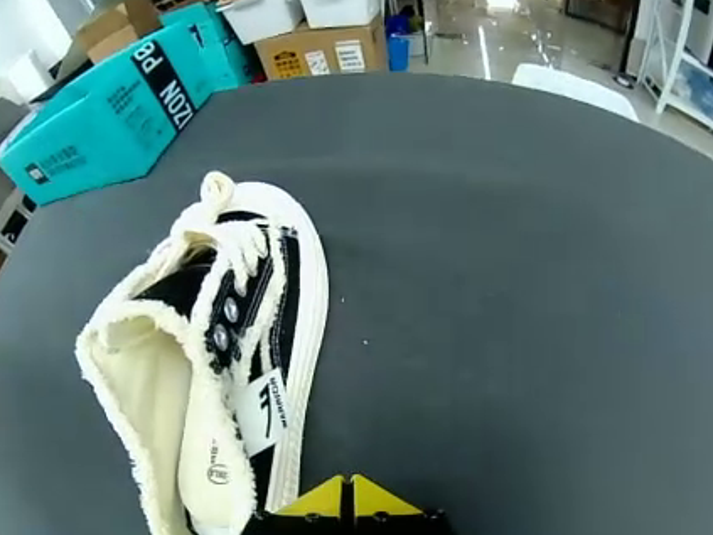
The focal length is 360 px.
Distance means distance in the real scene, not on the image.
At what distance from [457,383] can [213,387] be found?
0.140 metres

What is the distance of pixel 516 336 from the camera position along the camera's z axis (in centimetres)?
20.8

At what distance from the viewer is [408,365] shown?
208 mm

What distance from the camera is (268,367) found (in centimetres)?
16.7

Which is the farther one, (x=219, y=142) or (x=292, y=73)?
(x=292, y=73)

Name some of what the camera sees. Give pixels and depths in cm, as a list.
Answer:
- cream-white low canvas shoe (223, 365): 13.6 cm
- cream insole (201, 461): 16.6 cm
- teal cardboard shoebox (117, 103): 32.3 cm

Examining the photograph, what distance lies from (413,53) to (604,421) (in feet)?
8.564

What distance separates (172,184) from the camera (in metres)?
0.359

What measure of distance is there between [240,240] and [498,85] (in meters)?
0.394

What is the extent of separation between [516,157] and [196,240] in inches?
11.14

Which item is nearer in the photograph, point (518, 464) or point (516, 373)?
point (518, 464)

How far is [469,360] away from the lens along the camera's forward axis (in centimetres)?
20.4

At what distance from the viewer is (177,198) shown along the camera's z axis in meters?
0.341

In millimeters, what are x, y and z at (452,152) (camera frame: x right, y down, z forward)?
(89, -110, 314)

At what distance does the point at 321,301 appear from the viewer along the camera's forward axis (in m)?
0.217

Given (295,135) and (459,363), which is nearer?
(459,363)

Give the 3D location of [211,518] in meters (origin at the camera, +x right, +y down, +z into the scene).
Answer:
(-0.080, 0.134, 0.146)

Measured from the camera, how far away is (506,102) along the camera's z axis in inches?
14.40
